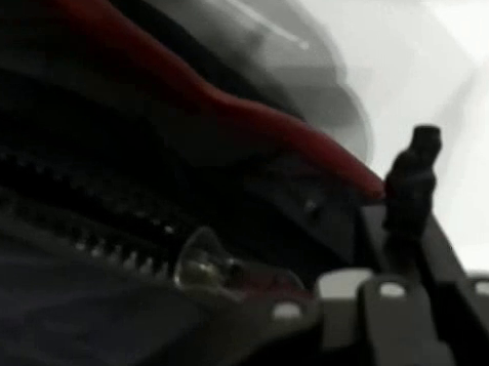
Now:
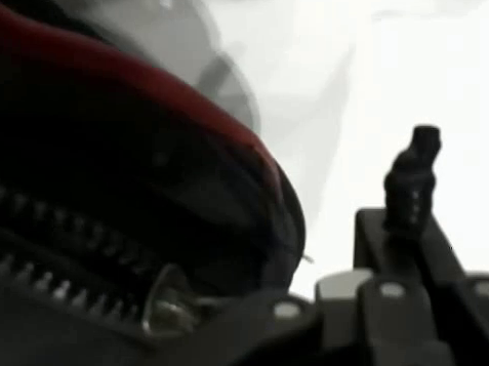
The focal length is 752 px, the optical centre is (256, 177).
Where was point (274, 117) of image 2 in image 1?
[387, 142]
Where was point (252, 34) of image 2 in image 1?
[375, 70]
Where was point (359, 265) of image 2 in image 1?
on the gripper
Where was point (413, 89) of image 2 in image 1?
out of view
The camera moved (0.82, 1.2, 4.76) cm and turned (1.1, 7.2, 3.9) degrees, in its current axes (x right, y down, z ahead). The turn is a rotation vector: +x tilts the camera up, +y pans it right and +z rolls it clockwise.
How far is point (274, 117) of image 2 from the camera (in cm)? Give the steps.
Match in image 1: (387, 142)
Lens distortion: small
Corrected for the turn = (387, 142) rotated by (-1.1, -7.2, -3.9) degrees = (289, 151)
Shift in y = 151 - 117 = 34 px
Pixels from centre = 151 - 177 = -26 px
Depth = (focal length * move down - pixels from centre * move ahead) / shift = (752 * 1.2 - (-26) * 4.76) / 34 = (902.4 - (-123.76)) / 34 = 1026.16 / 34 = 30.2 cm
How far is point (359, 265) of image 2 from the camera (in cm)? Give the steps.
Match in image 1: it moves with the camera, so can't triangulate
Depth ≈ 15.1 cm
